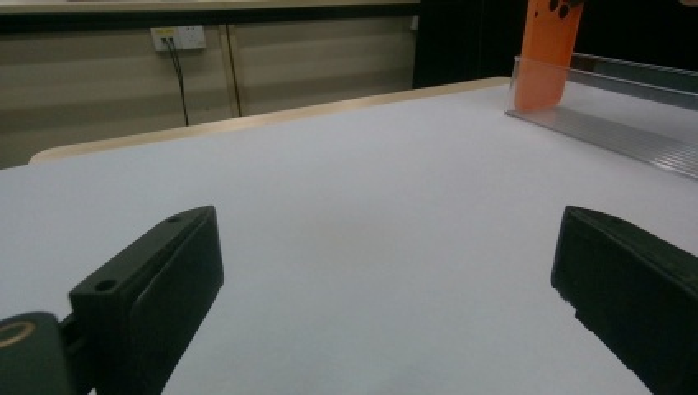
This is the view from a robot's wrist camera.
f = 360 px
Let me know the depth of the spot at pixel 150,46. 122.3 cm
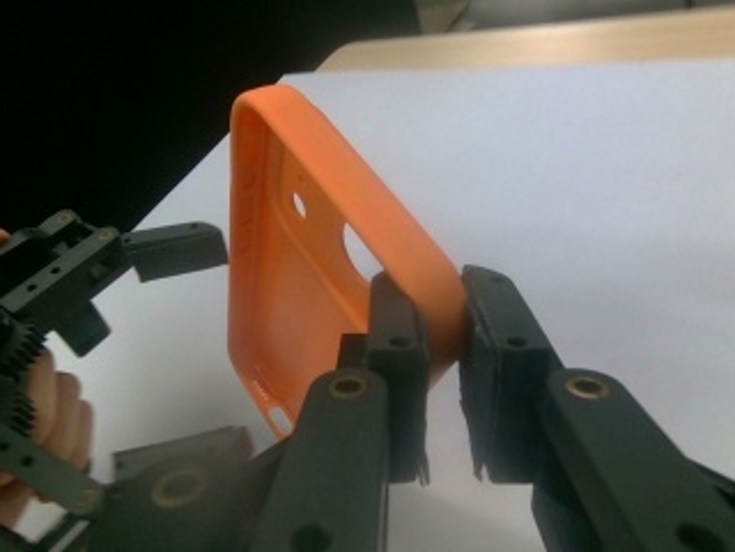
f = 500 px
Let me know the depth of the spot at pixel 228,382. 31.7 cm
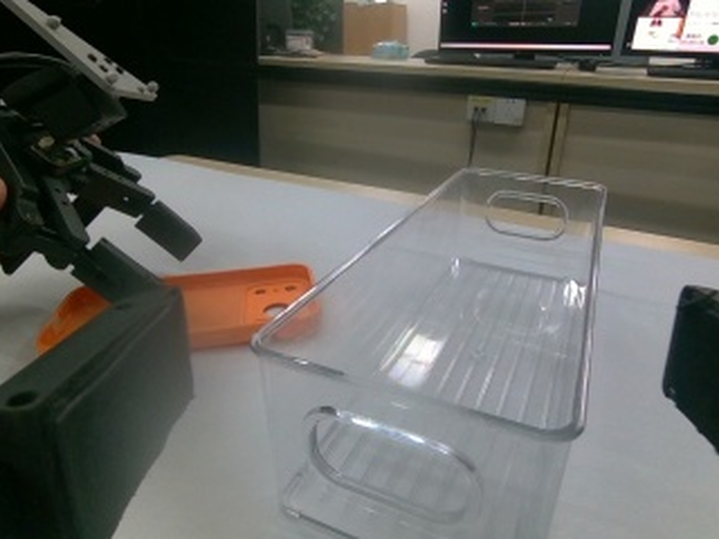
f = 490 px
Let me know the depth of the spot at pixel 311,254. 39.3 cm
